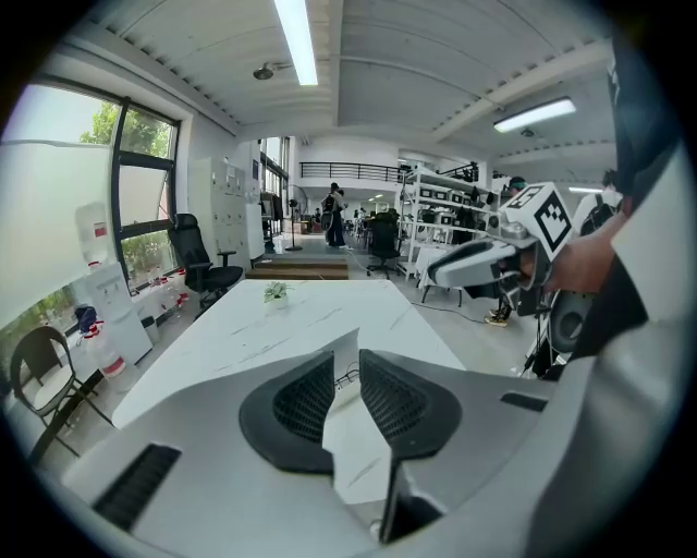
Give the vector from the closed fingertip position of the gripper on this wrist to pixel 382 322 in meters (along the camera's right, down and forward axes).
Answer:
(0.099, 0.088, 0.354)

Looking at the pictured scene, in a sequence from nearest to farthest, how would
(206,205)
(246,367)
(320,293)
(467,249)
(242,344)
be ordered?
(467,249) → (246,367) → (242,344) → (320,293) → (206,205)

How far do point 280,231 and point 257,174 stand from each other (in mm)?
1901

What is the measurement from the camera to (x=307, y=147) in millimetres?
3862

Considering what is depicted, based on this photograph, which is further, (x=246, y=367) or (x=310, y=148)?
(x=310, y=148)

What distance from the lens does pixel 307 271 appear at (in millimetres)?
2784

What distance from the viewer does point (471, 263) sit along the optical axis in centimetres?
15.7

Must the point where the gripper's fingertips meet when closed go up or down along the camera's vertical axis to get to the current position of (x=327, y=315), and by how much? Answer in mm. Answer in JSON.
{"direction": "down", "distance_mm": 74}

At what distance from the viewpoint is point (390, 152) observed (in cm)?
396.5

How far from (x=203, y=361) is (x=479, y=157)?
4987 mm

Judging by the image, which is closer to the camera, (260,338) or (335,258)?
(260,338)

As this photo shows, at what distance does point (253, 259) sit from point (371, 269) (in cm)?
230.9

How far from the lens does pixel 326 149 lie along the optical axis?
12.848 feet

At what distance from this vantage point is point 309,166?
4.060m

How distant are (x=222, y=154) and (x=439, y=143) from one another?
4.159 meters

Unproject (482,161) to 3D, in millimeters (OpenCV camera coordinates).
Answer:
(3136, -2575, 2669)

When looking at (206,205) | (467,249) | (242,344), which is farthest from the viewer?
(206,205)

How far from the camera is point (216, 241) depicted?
71.28 inches

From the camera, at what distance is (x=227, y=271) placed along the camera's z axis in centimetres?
163.8

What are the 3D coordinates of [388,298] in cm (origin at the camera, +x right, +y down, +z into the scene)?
(15.8, 9.2, 60.5)

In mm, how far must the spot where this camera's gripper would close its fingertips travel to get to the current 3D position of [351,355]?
251

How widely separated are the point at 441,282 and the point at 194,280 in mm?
1932

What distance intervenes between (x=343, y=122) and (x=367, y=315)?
3499mm

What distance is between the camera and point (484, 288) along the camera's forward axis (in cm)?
18.9

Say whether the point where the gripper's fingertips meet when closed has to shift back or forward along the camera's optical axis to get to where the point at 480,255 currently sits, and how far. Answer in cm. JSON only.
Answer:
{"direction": "forward", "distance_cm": 4.8}

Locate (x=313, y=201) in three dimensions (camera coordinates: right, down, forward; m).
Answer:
(-1.039, -2.280, 4.841)

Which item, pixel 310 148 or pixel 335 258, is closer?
pixel 335 258
